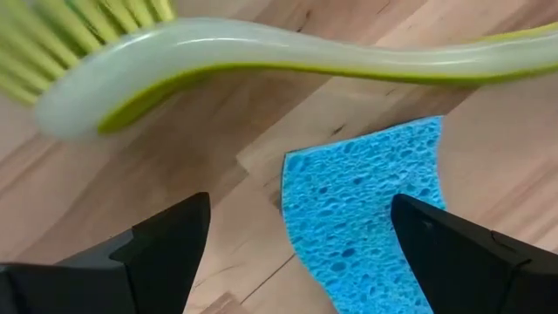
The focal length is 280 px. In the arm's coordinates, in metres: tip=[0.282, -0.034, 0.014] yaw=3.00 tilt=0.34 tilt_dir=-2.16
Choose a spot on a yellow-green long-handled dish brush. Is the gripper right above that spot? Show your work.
Yellow-green long-handled dish brush: at (261, 60)
Going straight down, the gripper lands at: (307, 208)
Offset right in the picture ≈ -0.019 m
Offset up in the picture ≈ 0.053 m
Picture right, in the arm's axes = (cos(yaw), sin(yaw)) = (cos(3.00), sin(3.00)) = (-0.990, 0.141)
Picture up, in the arm's axes = (-sin(yaw), cos(yaw)) = (-0.141, -0.990)
Move = offset right × picture right + offset up × picture up = -0.019 × (-0.990, 0.141) + 0.053 × (-0.141, -0.990) = (0.011, -0.055) m
Goal = tip + move = (0.282, -0.034) + (0.011, -0.055) = (0.293, -0.089) m
Length of the move = √(0.011² + (-0.055)²) = 0.056 m
Lined up (within 0.02 m)? 0.056 ≥ 0.02, so no
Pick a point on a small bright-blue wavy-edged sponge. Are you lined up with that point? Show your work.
Small bright-blue wavy-edged sponge: at (366, 209)
Going straight down, the gripper lands at: (307, 208)
Offset right in the picture ≈ 0.021 m
Offset up in the picture ≈ 0.000 m
Picture right, in the arm's axes = (cos(yaw), sin(yaw)) = (cos(3.00), sin(3.00)) = (-0.990, 0.141)
Picture up, in the arm's axes = (-sin(yaw), cos(yaw)) = (-0.141, -0.990)
Move = offset right × picture right + offset up × picture up = 0.021 × (-0.990, 0.141) + 0.000 × (-0.141, -0.990) = (-0.021, 0.003) m
Goal = tip + move = (0.282, -0.034) + (-0.021, 0.003) = (0.261, -0.031) m
Length of the move = √((-0.021)² + 0.003²) = 0.021 m
Lined up (within 0.02 m)? 0.021 ≥ 0.02, so no
